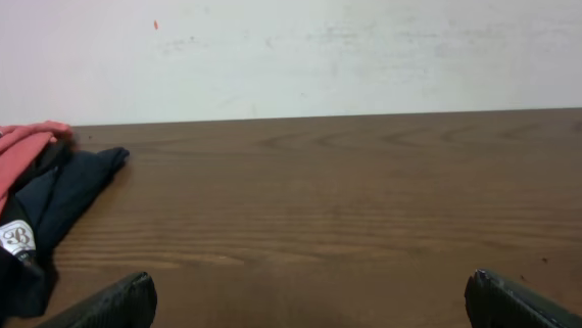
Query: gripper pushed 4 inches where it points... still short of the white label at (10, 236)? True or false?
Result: true
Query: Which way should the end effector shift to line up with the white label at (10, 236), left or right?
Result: left
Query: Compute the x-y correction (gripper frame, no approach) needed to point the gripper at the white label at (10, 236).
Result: left 10.8 inches, then down 4.5 inches
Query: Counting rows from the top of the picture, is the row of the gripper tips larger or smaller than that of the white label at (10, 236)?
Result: larger
